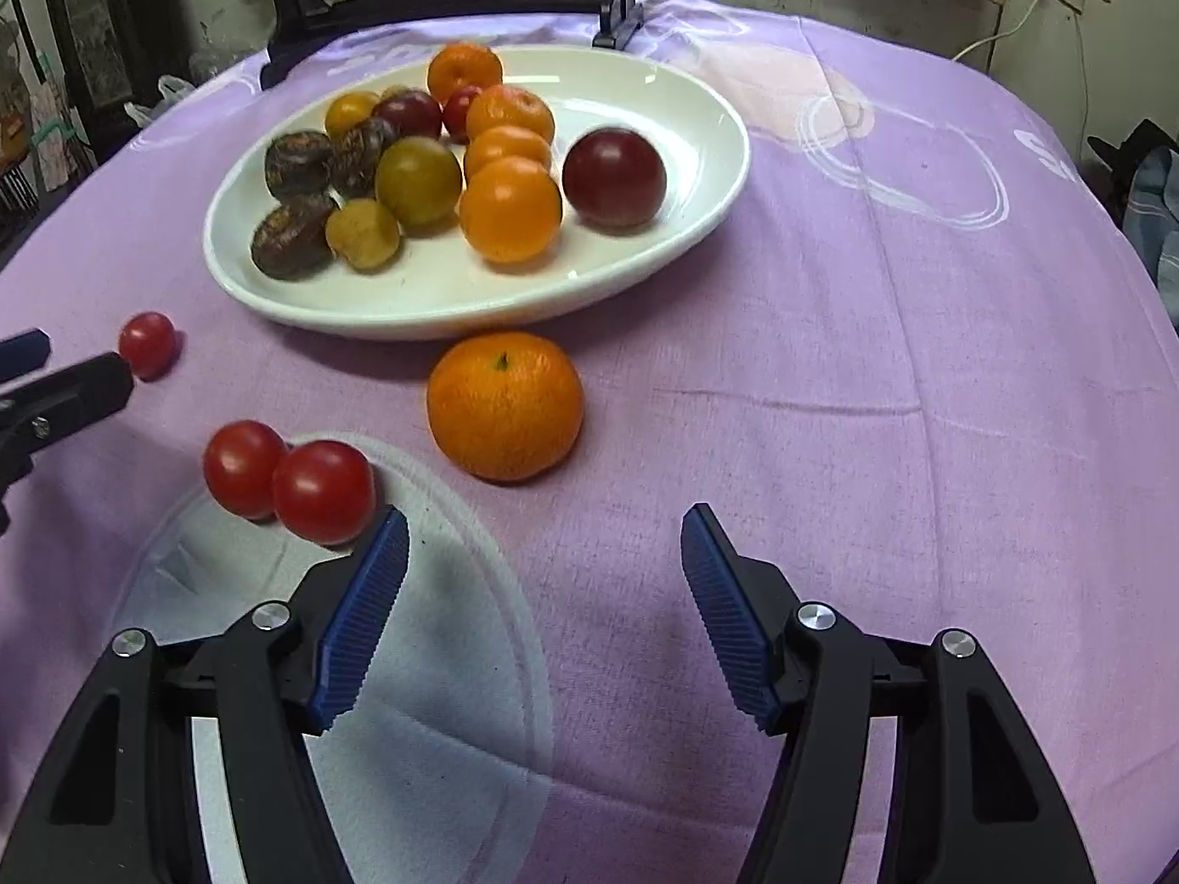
Is the orange fruit at [503, 396] more than 8 cm wide, edge to edge? True or false? -> false
Could you estimate how far the white plate is from the camera? -> 19.1 cm
From the camera, how far is the red tomato at [324, 481]? -> 12.9 cm
